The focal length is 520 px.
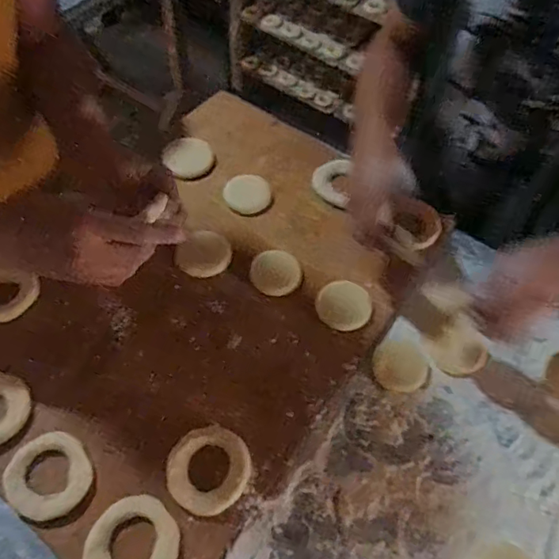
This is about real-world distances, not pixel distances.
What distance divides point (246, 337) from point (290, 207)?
0.201 metres

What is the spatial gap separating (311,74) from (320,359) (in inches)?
59.24

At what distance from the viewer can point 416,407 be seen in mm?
583

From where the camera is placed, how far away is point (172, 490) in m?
0.509

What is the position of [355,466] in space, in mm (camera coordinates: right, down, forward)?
(80, 196, 548)

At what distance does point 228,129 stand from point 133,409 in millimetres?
462

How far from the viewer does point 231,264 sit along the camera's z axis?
2.157ft

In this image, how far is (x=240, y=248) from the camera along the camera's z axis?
0.668 metres

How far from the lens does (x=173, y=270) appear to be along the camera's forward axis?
0.637 meters

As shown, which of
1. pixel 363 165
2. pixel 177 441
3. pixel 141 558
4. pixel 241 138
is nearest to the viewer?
pixel 141 558

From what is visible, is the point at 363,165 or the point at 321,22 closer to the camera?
the point at 363,165

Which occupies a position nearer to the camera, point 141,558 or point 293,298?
point 141,558

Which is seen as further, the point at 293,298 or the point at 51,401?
the point at 293,298

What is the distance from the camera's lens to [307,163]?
2.535 feet

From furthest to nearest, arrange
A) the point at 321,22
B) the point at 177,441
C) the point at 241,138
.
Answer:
the point at 321,22 > the point at 241,138 > the point at 177,441

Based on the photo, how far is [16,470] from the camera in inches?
20.19

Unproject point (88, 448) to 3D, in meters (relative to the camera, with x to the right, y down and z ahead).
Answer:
(-0.194, 0.172, 0.529)

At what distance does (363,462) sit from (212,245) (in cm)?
31.4

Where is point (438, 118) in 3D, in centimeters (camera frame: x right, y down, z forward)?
(22.3, -22.7, 72.7)

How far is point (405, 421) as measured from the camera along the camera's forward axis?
22.63 inches

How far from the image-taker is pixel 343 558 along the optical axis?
50.4 cm

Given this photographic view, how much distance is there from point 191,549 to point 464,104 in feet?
2.057

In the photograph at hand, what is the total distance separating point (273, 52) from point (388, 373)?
5.302 feet
